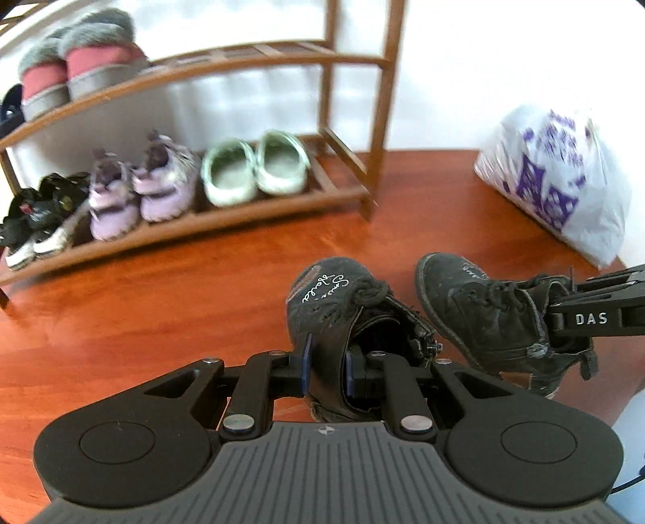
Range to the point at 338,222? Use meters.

Depth: 0.460 meters.

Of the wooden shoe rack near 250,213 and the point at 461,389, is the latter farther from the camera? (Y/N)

N

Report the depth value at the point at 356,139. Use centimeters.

It's 61.2 centimeters away.

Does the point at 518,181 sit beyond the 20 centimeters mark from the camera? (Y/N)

Y

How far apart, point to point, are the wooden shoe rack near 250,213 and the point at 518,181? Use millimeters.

Roughly 476 millimeters in a straight line.

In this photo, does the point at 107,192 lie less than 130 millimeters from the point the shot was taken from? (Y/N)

N

